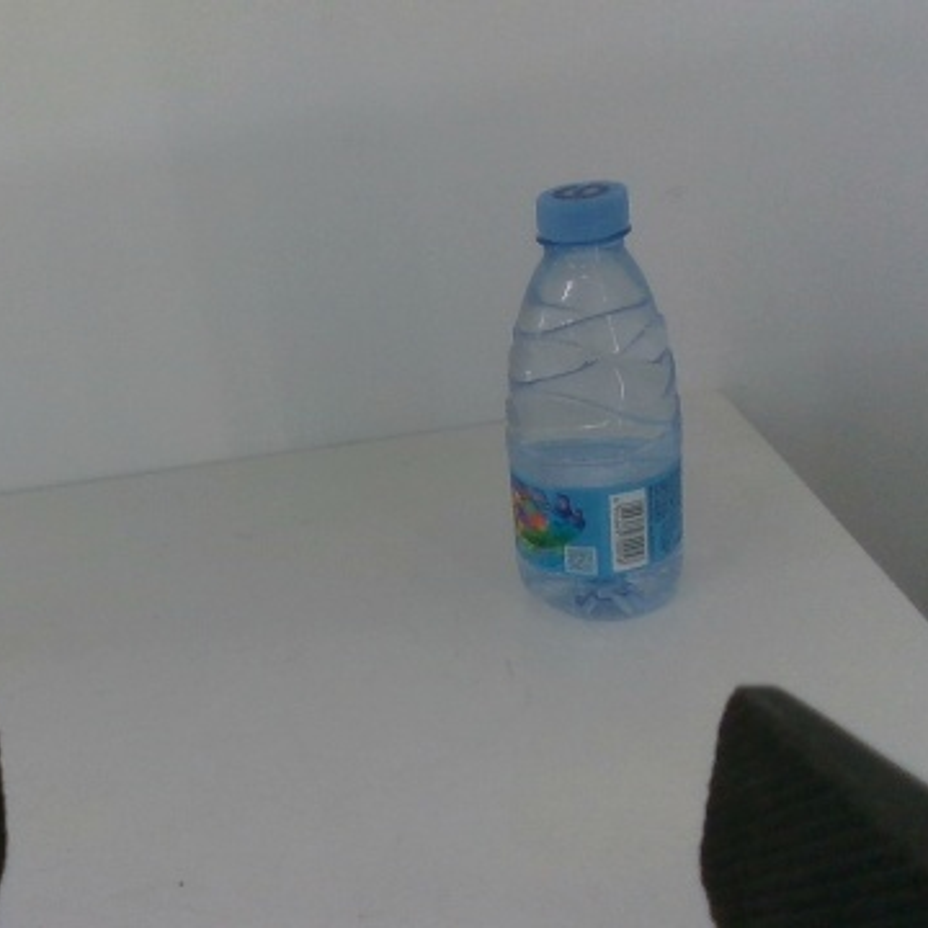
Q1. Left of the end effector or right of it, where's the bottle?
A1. right

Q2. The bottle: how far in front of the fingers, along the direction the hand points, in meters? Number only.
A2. 0.296

